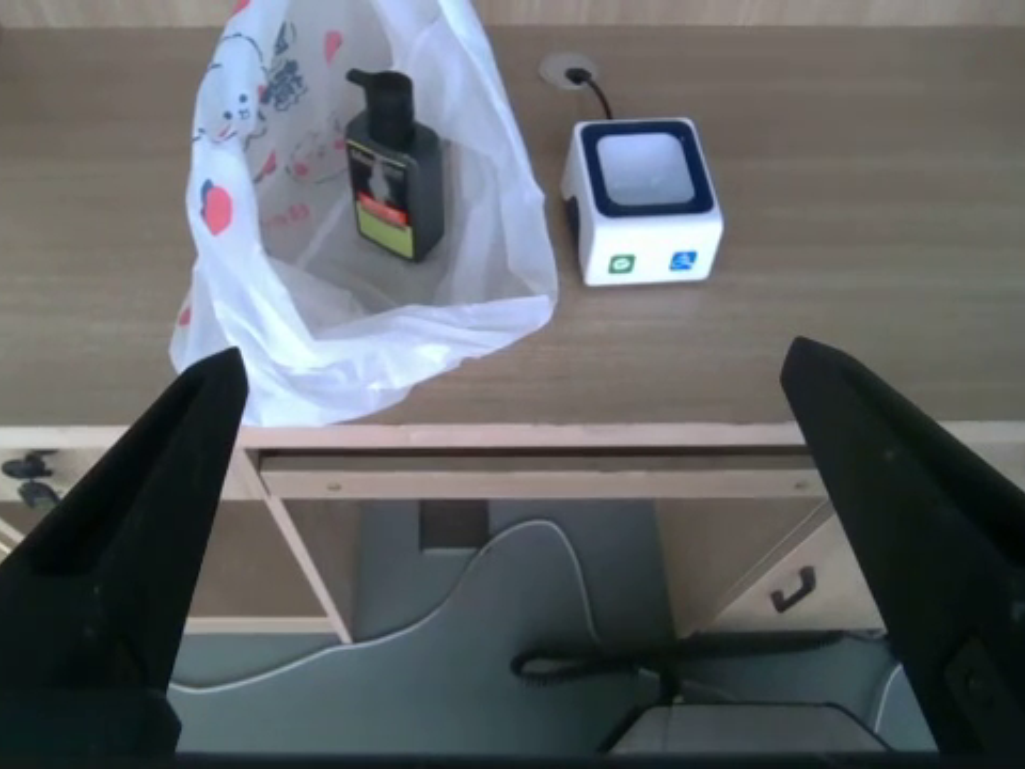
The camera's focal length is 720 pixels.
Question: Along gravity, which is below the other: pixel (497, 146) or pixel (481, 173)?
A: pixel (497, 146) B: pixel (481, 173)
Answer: B

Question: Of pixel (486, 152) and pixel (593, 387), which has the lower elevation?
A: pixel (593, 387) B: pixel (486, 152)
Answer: A

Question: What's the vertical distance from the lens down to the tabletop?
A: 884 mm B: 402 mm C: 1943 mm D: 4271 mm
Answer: B

